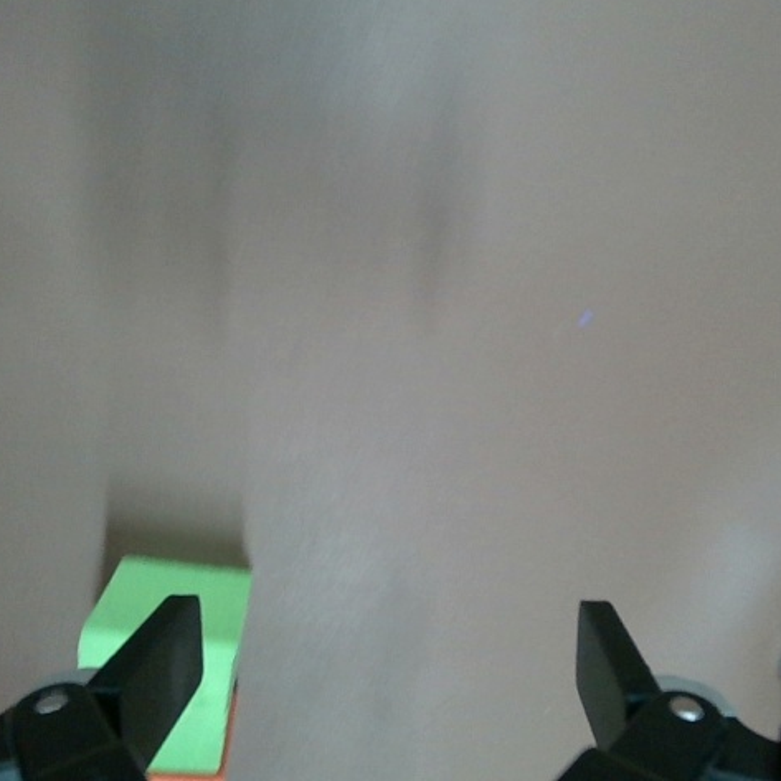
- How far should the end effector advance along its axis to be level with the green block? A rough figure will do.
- About 8 cm.
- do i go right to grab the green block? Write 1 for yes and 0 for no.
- 0
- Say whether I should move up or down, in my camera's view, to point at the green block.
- Down.
